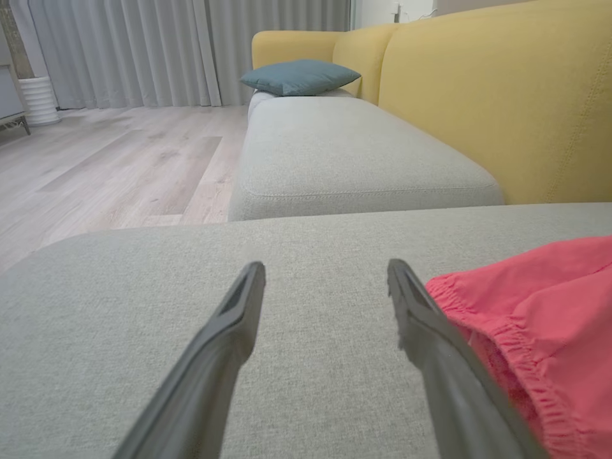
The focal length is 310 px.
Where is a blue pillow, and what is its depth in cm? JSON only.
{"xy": [306, 77], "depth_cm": 150.5}
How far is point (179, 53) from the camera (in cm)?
303.9
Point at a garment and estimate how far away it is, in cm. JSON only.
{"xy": [595, 314], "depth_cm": 15.9}
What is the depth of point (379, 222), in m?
0.398
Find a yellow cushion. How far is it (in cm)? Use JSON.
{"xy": [563, 87], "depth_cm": 52.9}
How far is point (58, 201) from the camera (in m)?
1.274
